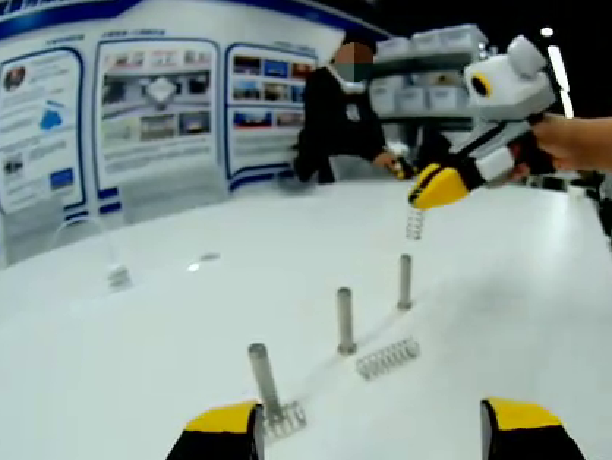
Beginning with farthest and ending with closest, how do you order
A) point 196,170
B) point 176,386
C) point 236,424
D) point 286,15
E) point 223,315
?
1. point 286,15
2. point 196,170
3. point 223,315
4. point 176,386
5. point 236,424

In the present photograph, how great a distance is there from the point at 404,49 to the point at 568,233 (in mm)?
2453

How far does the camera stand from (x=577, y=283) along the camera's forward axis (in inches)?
12.07

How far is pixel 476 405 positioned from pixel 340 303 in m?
0.130

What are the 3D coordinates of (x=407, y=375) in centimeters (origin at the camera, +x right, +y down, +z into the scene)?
(7.6, 11.3, 21.1)

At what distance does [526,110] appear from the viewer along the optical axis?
0.694 feet

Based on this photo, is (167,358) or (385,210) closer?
(167,358)

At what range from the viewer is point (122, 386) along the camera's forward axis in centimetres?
21.5

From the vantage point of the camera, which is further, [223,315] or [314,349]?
[223,315]

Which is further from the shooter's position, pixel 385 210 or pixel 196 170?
pixel 196 170

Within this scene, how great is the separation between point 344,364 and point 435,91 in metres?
2.675

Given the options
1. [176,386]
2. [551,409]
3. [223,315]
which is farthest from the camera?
[223,315]

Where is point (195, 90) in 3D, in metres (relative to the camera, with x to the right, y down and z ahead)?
(-0.852, -1.029, 2.040)

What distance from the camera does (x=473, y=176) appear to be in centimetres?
24.0

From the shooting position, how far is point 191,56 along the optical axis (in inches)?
76.53

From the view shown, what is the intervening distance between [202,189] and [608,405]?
1237mm

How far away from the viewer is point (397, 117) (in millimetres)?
2729

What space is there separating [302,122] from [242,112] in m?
0.618

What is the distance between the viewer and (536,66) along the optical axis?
0.635 feet

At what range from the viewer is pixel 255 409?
0.098 metres

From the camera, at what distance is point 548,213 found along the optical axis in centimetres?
73.7

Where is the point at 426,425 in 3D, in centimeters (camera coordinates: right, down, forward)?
(7.3, 12.6, 16.0)

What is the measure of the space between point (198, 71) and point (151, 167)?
777 millimetres
